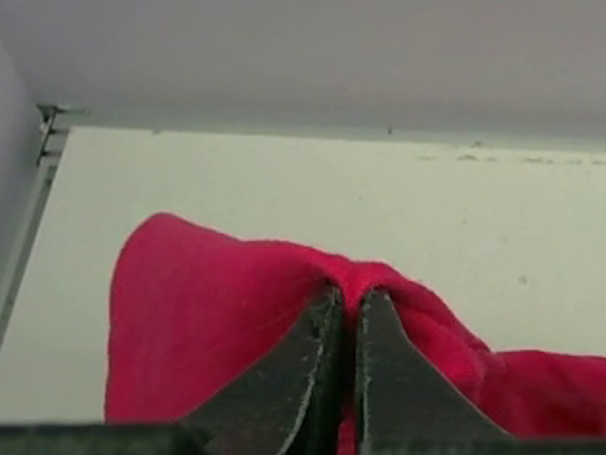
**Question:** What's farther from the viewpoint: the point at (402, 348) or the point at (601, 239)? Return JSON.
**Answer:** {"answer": "point at (601, 239)"}

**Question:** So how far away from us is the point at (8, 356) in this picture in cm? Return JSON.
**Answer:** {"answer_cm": 67.7}

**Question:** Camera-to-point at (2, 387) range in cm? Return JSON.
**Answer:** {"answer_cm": 66.3}

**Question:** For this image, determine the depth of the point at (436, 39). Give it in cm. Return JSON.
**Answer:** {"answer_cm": 70.3}

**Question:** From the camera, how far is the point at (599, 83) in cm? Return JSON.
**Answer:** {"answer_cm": 72.9}

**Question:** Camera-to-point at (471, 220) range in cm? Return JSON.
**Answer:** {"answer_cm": 73.4}

